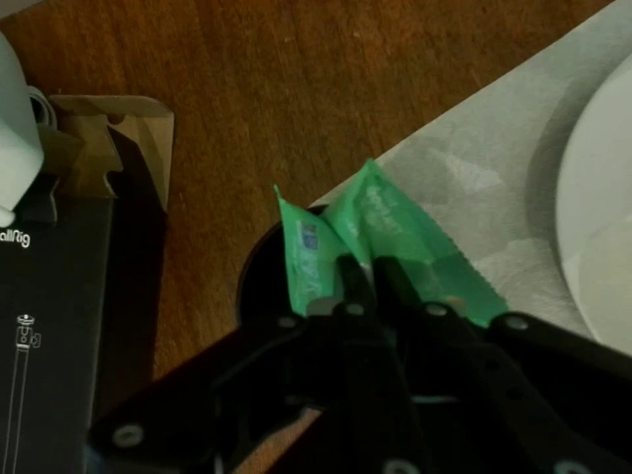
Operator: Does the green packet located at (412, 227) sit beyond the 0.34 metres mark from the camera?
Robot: No
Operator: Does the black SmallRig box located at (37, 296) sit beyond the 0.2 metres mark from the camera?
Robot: Yes
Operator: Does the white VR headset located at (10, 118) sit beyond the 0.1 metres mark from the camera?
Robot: Yes
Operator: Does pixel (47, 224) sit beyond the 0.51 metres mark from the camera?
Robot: No
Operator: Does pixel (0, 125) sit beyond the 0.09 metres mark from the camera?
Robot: Yes
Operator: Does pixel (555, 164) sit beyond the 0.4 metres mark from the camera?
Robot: No
